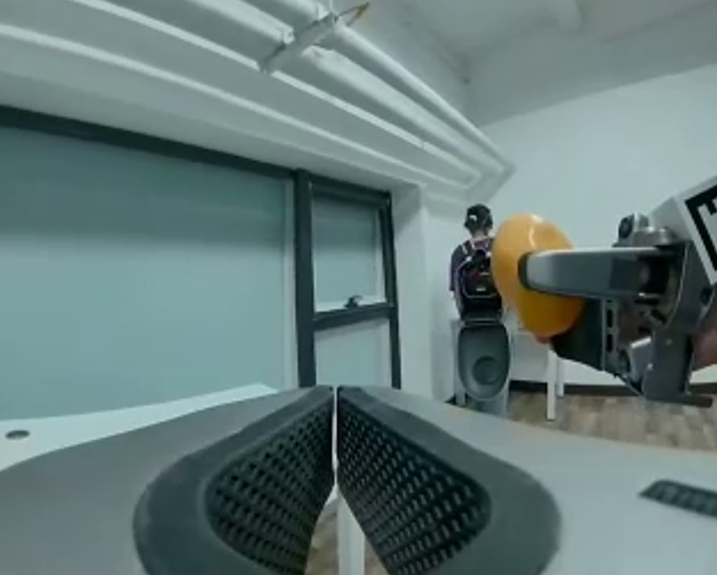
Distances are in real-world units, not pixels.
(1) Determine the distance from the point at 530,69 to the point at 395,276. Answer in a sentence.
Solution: The vector from the point at 530,69 to the point at 395,276 has a length of 2.5 meters.
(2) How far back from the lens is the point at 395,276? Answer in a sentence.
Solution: Looking through the camera, the point at 395,276 is about 2.8 meters away.
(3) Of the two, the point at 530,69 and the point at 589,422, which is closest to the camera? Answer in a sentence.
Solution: Weighing the point at 530,69 against the point at 589,422 for camera distance, the nearer is the point at 589,422.
